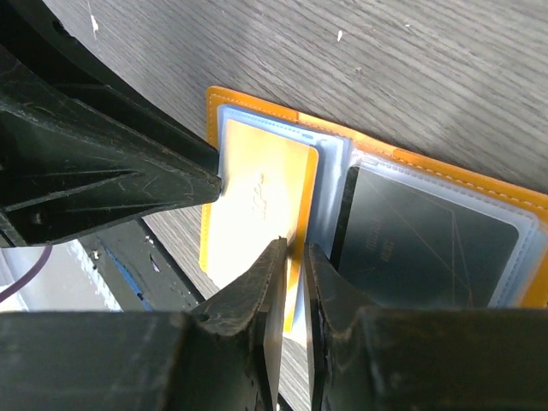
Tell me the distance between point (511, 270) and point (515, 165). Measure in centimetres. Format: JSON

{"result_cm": 2.9}

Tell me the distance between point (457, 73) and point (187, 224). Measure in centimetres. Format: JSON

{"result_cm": 17.0}

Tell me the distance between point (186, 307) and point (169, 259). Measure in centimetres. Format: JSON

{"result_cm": 3.5}

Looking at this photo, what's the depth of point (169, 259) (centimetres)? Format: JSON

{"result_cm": 25.9}

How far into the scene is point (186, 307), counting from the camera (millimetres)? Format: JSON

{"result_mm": 253}

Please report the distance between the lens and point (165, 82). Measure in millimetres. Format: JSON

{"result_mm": 208}

